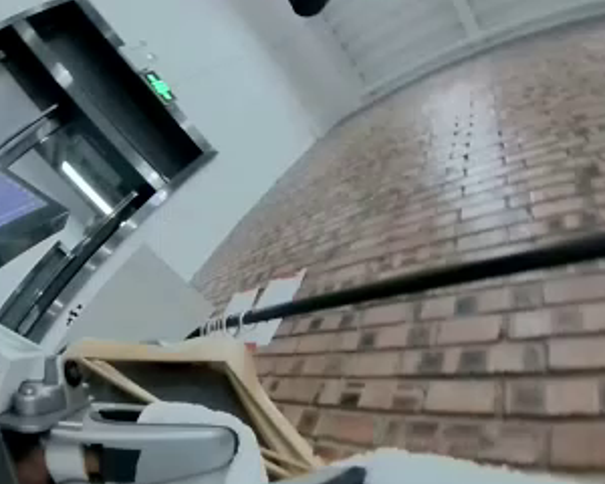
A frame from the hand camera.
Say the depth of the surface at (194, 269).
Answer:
2.31 meters
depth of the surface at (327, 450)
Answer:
0.43 meters
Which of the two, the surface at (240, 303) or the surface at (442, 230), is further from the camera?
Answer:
the surface at (240, 303)
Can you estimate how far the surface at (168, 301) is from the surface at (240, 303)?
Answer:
0.32 meters
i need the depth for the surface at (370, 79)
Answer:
4.11 meters
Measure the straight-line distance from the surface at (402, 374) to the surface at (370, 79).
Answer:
4.47 meters
